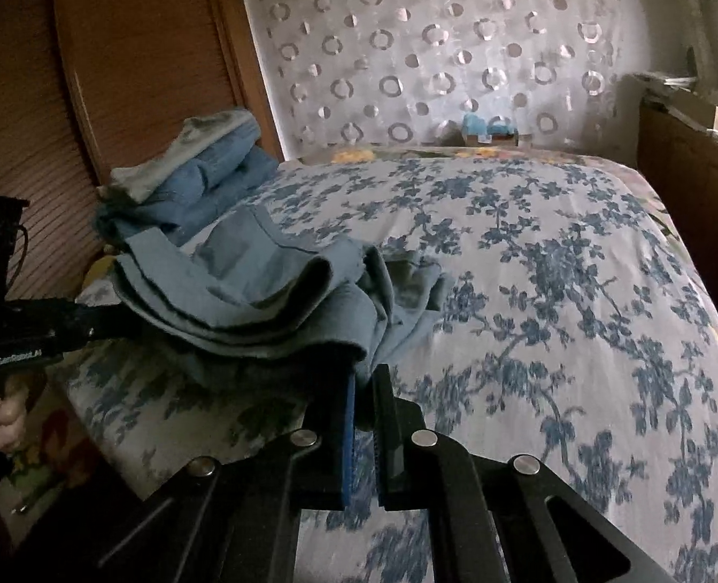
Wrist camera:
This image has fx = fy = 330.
lens-to-spot at (619, 466) distance: 105 millimeters
the spot at (471, 155) or the spot at (619, 447) farther away: the spot at (471, 155)
depth of the spot at (392, 352): 185 millimeters
the spot at (319, 240)-to-spot at (432, 106) depth gap: 1435 millimeters
camera depth of the spot at (565, 88): 1382 millimeters
